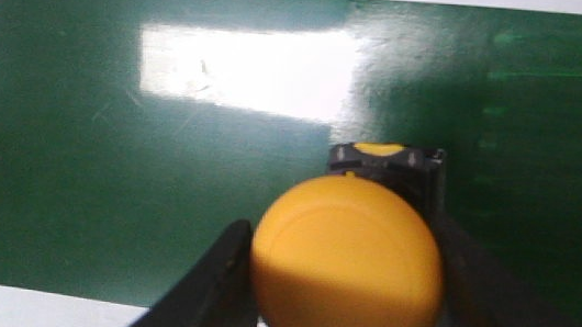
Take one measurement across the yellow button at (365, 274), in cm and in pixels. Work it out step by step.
Actual size ≈ 3.5 cm
Edges: (252, 274), (440, 274)
Apparent size = 440 - 252 = 188 px
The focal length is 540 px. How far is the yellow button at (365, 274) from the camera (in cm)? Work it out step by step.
Distance = focal length · actual size / apparent size = 540 · 3.5 / 188 = 10.1 cm
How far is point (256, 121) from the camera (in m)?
0.239
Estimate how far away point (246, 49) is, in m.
0.238
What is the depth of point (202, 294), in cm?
8.3
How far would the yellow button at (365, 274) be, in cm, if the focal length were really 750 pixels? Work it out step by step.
Distance = focal length · actual size / apparent size = 750 · 3.5 / 188 = 14.0 cm
